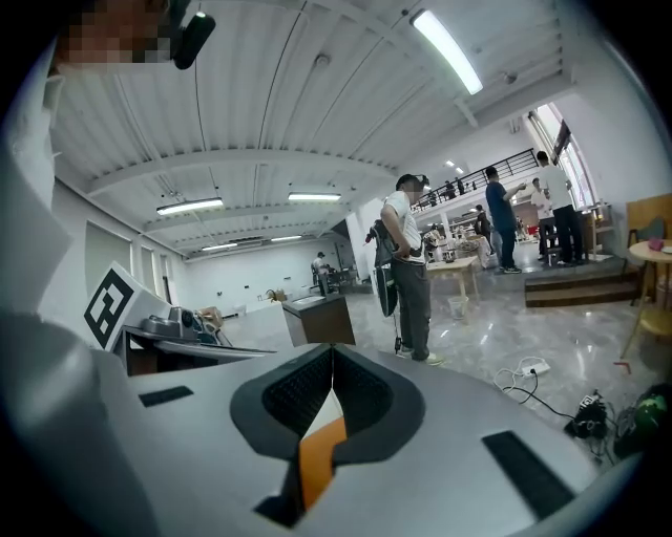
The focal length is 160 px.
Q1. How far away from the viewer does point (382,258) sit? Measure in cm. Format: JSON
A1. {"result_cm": 124}

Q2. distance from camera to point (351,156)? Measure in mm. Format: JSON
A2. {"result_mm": 2530}

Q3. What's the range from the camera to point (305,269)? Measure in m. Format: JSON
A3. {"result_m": 5.22}

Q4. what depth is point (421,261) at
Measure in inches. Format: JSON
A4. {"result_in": 46}

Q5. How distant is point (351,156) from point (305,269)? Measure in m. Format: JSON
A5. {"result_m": 3.64}

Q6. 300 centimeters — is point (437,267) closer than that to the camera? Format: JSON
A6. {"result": true}

